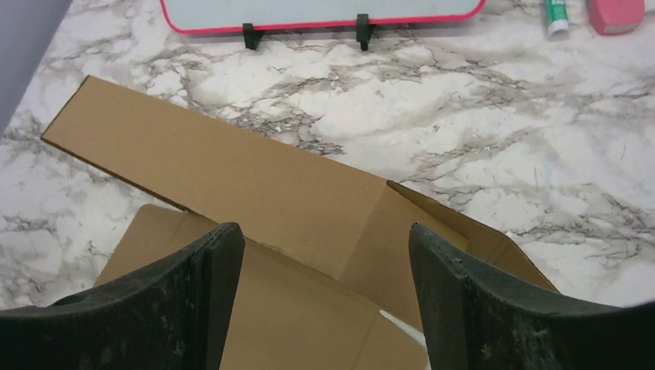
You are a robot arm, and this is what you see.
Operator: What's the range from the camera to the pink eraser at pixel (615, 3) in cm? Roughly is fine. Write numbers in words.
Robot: Thirty-seven centimetres
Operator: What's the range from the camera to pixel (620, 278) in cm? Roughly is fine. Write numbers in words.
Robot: Thirty centimetres
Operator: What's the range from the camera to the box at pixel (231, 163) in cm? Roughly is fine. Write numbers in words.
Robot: Twenty-two centimetres
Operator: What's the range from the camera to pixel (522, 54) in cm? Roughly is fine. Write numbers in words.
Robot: Forty centimetres
